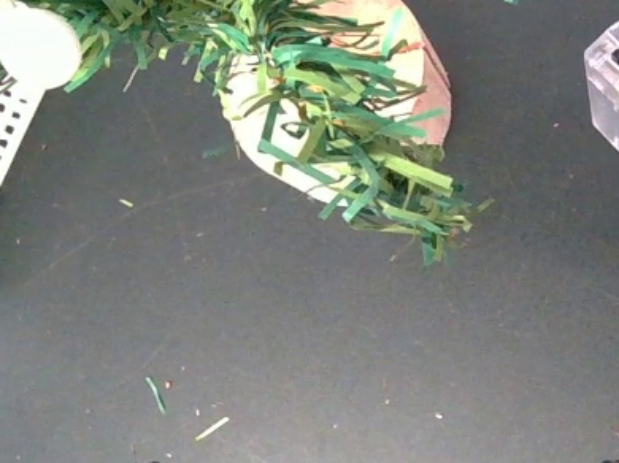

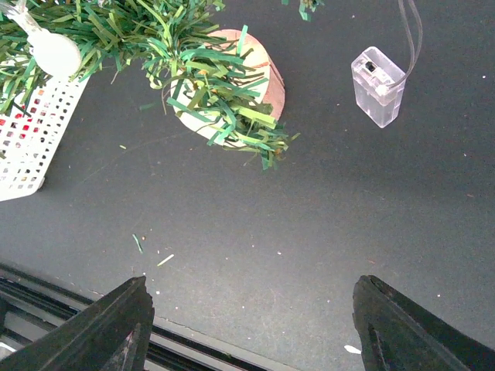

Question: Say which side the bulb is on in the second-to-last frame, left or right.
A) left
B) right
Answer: A) left

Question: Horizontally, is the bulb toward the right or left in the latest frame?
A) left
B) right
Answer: A) left

